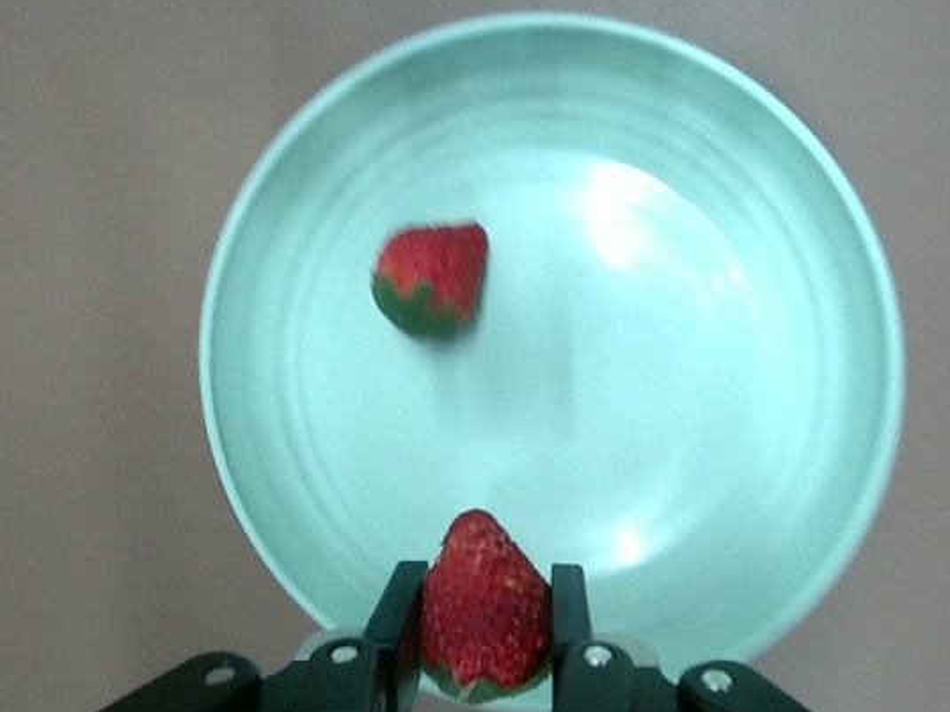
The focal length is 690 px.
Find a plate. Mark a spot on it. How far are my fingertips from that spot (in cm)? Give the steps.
Where the fingertips would meet: pixel (488, 629), depth ≈ 16.4 cm
Plate: pixel (670, 398), depth ≈ 20.9 cm
Forward = object depth - fingertip depth = 20.9 - 16.4 = 4.5 cm
Right of the fingertips ≈ 5.2 cm
Down from the fingertips ≈ -5.4 cm
Straight-line distance = √(forward² + right² + down²) = √(4.5² + 5.2² + (-5.4)²) = 8.7 cm
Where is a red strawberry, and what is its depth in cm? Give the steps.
Location: (487, 615)
Opposite edges: (486, 514), (486, 700)
Apparent size = 700 - 514 = 186 px
Actual size ≈ 3.8 cm
Depth = focal length × actual size / apparent size = 690 × 3.8 / 186 = 14.1 cm
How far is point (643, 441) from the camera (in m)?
0.21
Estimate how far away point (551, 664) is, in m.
0.14
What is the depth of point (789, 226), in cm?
19.1
